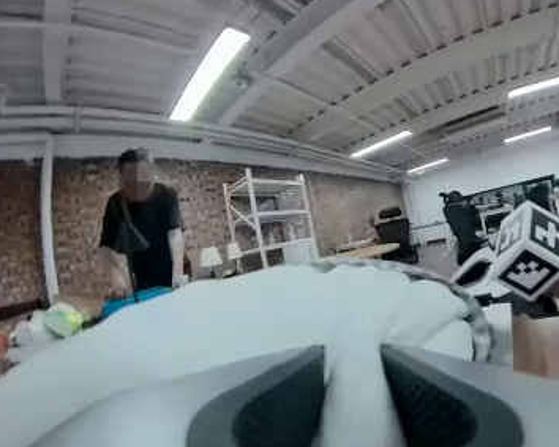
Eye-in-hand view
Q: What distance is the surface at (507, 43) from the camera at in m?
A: About 1.57 m.
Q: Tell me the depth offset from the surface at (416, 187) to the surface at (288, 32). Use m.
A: About -3.15 m.
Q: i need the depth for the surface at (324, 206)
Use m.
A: About 4.60 m.
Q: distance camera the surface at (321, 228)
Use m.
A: About 4.42 m.
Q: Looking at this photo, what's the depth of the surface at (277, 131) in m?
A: About 4.10 m.
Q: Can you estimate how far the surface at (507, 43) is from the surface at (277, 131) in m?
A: About 3.64 m.
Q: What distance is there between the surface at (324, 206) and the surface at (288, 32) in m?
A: About 3.17 m.
